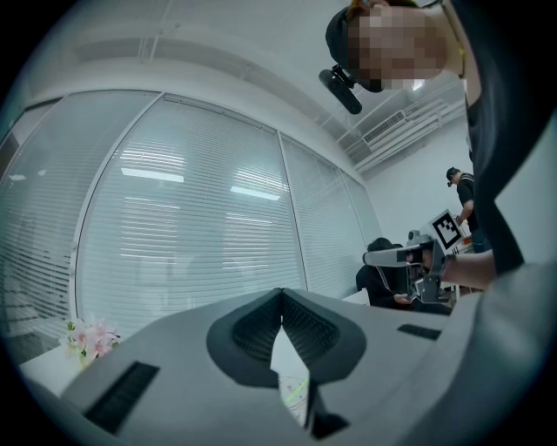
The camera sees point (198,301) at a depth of 16.4 inches.
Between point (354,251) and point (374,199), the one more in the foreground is point (354,251).
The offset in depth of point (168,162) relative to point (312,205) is -20.8 inches.
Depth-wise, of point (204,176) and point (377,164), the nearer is point (204,176).
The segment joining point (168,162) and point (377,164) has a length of 133.1 inches.
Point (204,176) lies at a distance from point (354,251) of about 54.7 inches.
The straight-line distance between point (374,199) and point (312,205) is 82.8 inches.
